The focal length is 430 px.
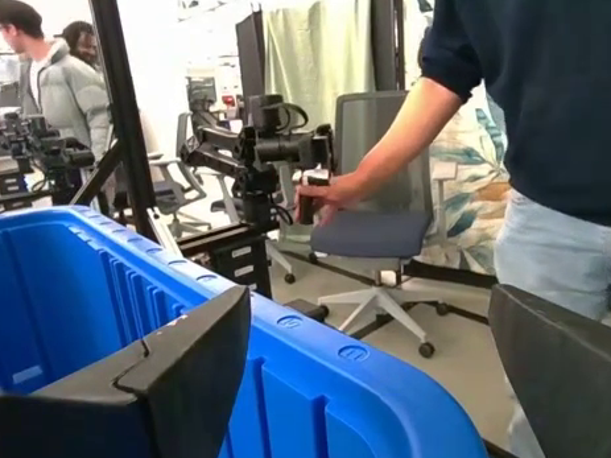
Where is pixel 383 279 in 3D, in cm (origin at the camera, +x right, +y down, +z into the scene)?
(46.8, 30.0, 252.3)

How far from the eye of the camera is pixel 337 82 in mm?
2940

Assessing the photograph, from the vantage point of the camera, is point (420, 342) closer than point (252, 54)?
Yes

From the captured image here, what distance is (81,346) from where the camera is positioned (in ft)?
1.31

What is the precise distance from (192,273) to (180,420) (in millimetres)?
158

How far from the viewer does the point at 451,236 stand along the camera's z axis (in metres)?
2.41

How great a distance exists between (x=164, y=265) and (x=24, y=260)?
9.06 inches

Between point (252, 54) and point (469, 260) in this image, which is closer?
point (469, 260)

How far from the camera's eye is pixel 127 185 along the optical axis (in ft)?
2.59

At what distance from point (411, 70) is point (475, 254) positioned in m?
1.08

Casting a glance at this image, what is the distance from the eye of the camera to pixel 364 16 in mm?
2557

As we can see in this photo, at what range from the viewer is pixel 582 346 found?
69mm

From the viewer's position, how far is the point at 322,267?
2.95 m

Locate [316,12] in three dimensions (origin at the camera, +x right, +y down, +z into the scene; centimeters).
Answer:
(8.0, -154.7, 305.9)

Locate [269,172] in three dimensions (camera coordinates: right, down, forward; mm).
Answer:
(-75, -122, 933)

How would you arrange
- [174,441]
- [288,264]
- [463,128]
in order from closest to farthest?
[174,441] < [463,128] < [288,264]

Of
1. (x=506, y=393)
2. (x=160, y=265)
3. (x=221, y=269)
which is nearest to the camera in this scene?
(x=160, y=265)

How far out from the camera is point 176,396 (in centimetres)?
6.7

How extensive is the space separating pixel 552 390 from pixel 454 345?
2.05 m

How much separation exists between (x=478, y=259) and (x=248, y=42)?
243.1 cm

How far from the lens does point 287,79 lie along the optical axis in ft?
10.76

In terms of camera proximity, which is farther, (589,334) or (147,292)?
(147,292)

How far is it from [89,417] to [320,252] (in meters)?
1.91
